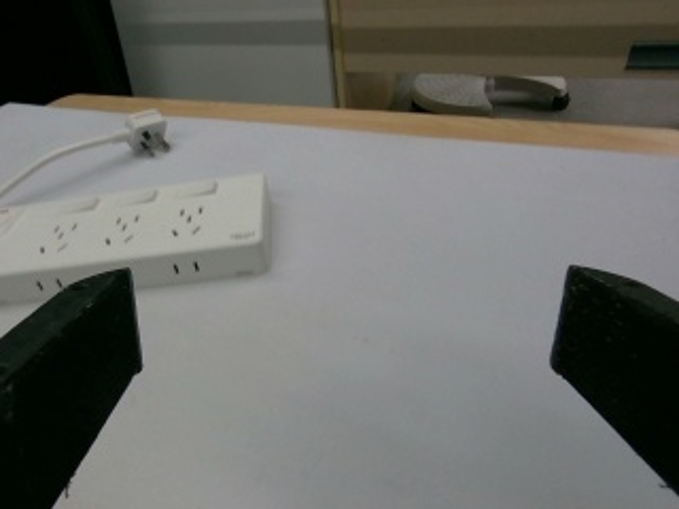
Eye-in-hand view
I need the depth offset of the spot at column 217, row 162 relative to the spot at column 455, row 397, please. Use millimetres. Answer in a sentence. Answer: The difference in camera distance, the spot at column 217, row 162 minus the spot at column 455, row 397, is 202 mm.
From the camera's point of view, is the spot at column 183, row 39 or the spot at column 414, row 308 farther away? Answer in a sentence. Answer: Ranking the spot at column 414, row 308 and the spot at column 183, row 39 by depth, the farther comes out as the spot at column 183, row 39.
Could you figure out which of the spot at column 219, row 92 and the spot at column 253, row 183 is farther away? Answer in a sentence. Answer: Of the spot at column 219, row 92 and the spot at column 253, row 183, the more distant from the viewpoint is the spot at column 219, row 92.
Could you work out the distance between the spot at column 155, row 404 and the spot at column 183, row 39? Use millimetres. Answer in a sentence. Answer: Taking depth into account, the spot at column 155, row 404 and the spot at column 183, row 39 are 1631 mm apart.
Say the depth of the spot at column 155, row 404. Use millimetres. Answer in a sentence. Answer: The spot at column 155, row 404 lies at roughly 214 mm from the camera.
